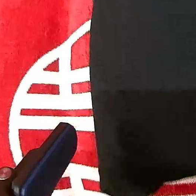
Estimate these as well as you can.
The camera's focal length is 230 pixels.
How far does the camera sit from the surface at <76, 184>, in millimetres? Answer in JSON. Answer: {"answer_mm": 259}
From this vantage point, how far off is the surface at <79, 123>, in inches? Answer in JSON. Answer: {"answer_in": 10}
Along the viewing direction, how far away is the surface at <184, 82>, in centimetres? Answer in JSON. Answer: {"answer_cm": 14}
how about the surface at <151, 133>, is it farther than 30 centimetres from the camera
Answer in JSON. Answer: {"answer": false}
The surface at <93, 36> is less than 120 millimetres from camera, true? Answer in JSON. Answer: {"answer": false}
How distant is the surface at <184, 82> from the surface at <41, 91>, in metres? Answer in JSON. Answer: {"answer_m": 0.18}
